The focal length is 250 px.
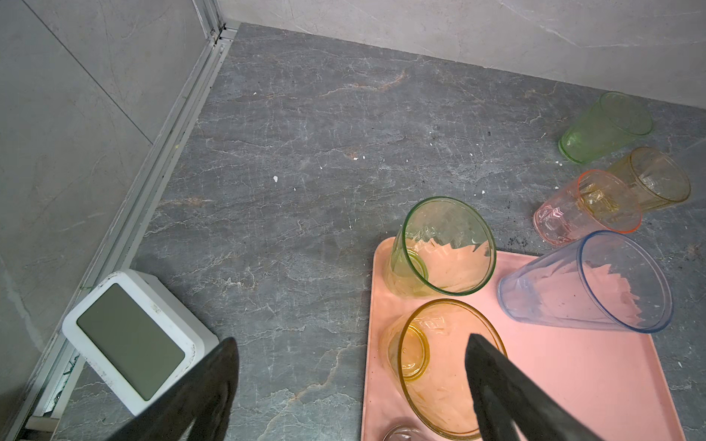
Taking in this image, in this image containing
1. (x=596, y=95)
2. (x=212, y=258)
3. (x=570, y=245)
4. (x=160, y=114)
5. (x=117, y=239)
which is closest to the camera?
(x=570, y=245)

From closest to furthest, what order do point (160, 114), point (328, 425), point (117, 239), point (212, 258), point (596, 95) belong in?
1. point (328, 425)
2. point (212, 258)
3. point (117, 239)
4. point (160, 114)
5. point (596, 95)

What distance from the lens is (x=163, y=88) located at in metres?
0.44

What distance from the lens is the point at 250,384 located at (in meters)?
0.29

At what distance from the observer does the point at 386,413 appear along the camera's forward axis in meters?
0.29

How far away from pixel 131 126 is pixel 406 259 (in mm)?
462

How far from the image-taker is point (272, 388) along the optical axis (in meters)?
0.29

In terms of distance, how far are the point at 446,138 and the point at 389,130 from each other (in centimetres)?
10.3

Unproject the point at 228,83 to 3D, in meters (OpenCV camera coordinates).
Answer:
(-0.224, -0.231, 0.441)

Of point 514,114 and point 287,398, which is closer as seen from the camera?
point 287,398

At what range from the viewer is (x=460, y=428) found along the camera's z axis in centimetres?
18.1

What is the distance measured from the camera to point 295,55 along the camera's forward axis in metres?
0.48

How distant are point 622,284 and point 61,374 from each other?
0.60 metres

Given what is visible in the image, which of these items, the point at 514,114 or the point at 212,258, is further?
the point at 514,114

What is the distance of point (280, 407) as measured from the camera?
285mm

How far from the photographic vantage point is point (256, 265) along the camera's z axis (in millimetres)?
335

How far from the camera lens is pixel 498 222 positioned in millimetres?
393

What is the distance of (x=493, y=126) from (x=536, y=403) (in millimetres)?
500

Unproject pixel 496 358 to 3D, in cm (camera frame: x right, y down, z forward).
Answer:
(4.5, 4.0, 8.0)

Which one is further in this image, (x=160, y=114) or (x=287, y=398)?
(x=160, y=114)

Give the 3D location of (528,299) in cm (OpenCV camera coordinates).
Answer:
(20.0, 8.3, 28.9)

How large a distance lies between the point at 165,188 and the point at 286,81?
263 millimetres

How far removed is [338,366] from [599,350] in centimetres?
34.4
